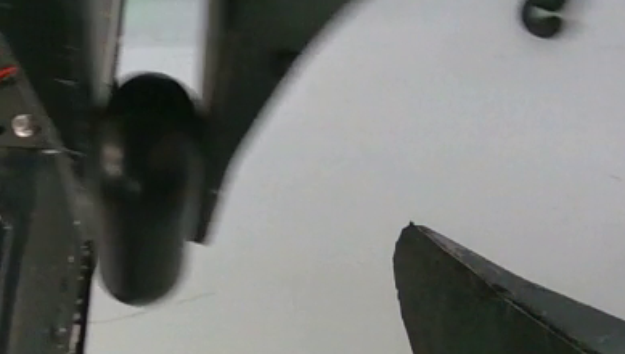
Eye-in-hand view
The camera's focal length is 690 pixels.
For the log: distance between the spot at pixel column 426, row 208 and the spot at pixel column 76, row 172, in cm? Leave out the unit. Answer: 23.6
For the log: distance between the spot at pixel column 320, row 57 and the spot at pixel column 463, row 235, in cm? Leave out the unit. Answer: 12.2
For the log: distance between the spot at pixel column 32, row 174 and the spot at pixel column 449, row 134, in cm? Leave out the unit. Answer: 24.0
Which is farther from the spot the photo was taken from, the spot at pixel column 76, row 172 or the spot at pixel column 463, row 235? Answer: spot at pixel column 463, row 235
Guess how far the spot at pixel column 449, row 134 is from the lens. Measure in cm. Leave out the unit. Answer: 37.3
Compute the depth of the spot at pixel column 426, row 208 in camera coordinates. Measure in cm. Leave out the unit. Answer: 36.8
Judge whether the spot at pixel column 32, row 174 lies more than 100 cm away from the camera. (Y/N) Answer: N.
What's the camera's distance to the spot at pixel column 167, row 263, in cm? Leave out the unit. Answer: 16.1
